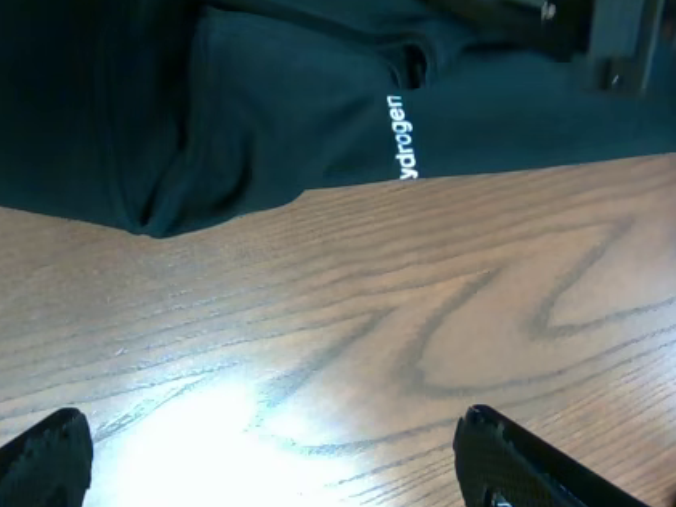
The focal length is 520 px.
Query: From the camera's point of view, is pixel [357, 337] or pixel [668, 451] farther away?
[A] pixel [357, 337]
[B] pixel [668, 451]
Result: [B]
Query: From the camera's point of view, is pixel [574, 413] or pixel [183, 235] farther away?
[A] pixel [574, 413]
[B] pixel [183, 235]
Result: [A]
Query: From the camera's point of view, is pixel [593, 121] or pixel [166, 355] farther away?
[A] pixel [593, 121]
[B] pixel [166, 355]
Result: [A]
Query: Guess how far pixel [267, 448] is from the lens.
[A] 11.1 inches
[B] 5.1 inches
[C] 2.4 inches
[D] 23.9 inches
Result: [A]
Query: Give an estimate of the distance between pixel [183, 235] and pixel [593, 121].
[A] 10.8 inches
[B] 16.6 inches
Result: [A]
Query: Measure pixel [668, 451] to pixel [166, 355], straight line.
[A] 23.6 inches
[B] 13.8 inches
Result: [B]
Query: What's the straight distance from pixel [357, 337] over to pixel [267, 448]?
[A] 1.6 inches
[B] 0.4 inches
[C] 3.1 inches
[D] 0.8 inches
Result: [C]
